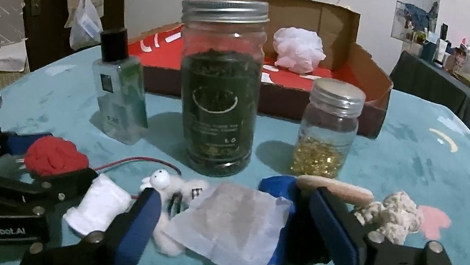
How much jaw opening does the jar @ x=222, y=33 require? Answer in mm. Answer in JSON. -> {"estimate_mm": 52}
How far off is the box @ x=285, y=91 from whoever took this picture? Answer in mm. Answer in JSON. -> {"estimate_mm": 233}
